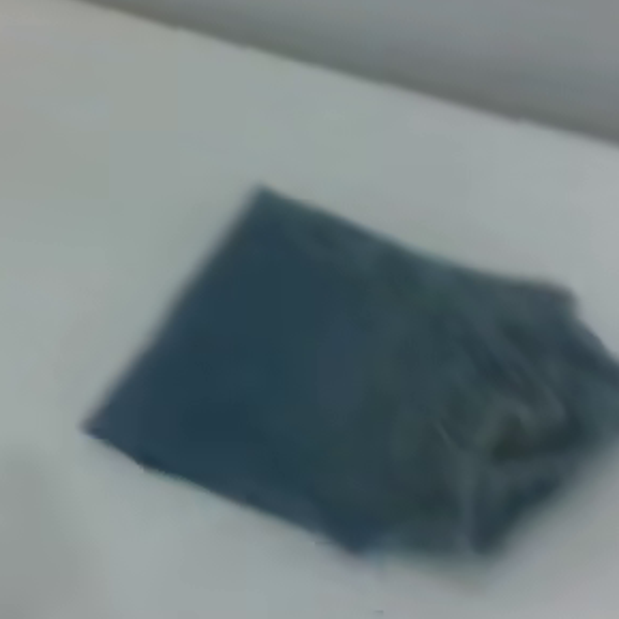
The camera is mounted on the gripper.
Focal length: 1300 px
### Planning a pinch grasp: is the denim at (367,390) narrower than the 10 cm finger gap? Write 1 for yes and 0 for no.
0

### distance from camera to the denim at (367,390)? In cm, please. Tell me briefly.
I'd say 77.2 cm.

